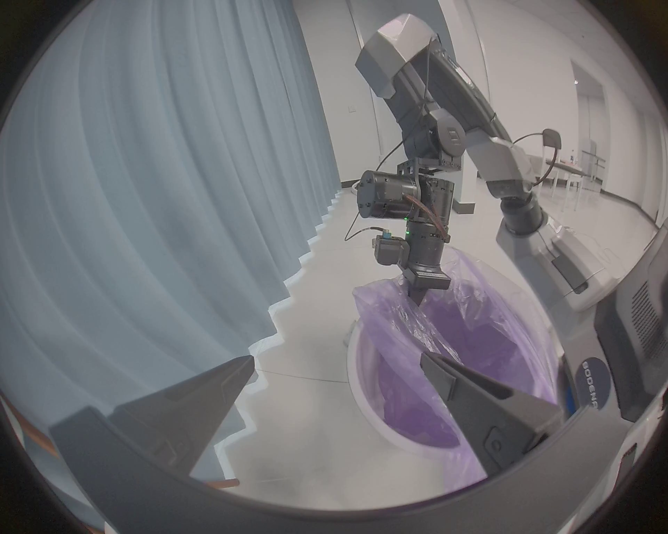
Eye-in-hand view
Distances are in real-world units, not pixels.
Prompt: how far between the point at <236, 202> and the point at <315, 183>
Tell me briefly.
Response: 838 mm or so.

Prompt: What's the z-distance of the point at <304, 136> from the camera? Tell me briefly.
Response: I'd estimate 1069 mm.

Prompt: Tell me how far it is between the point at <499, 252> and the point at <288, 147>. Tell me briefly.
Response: It comes to 1339 mm.

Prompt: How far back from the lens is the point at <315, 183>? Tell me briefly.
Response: 1265 mm from the camera.

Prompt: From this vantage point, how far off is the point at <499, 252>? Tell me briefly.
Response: The point at <499, 252> sits about 790 mm away.

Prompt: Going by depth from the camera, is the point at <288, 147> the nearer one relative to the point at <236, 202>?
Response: No

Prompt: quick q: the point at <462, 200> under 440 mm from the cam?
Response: No

